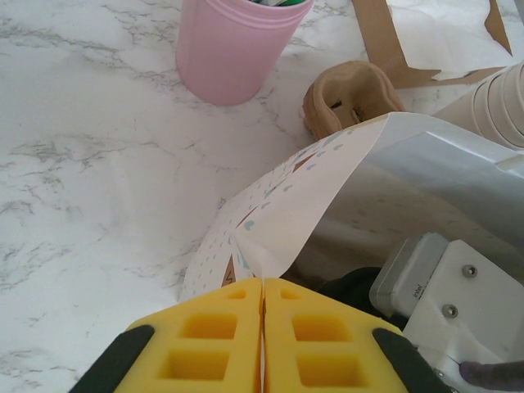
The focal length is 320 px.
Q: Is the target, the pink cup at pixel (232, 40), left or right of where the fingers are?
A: left
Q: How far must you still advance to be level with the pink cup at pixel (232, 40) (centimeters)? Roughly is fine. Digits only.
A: 22
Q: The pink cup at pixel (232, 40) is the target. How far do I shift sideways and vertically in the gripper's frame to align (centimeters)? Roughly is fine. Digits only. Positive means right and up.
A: (-3, 6)
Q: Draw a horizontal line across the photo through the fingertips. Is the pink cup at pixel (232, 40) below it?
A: no
